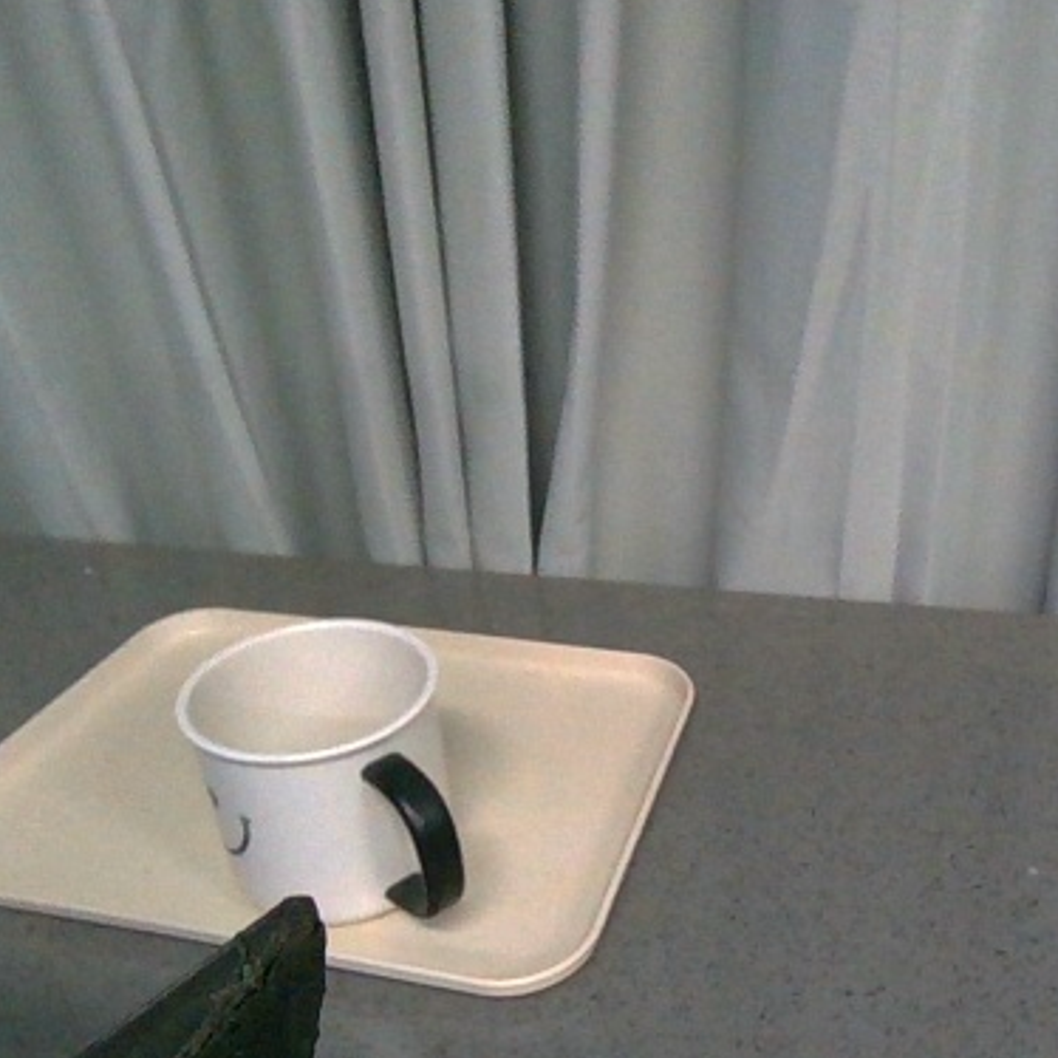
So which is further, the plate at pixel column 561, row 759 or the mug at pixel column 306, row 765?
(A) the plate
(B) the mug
A
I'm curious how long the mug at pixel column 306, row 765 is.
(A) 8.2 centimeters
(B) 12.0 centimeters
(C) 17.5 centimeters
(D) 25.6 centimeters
B
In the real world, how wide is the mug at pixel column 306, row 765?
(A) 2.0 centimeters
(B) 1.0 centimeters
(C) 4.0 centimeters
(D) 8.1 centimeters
D
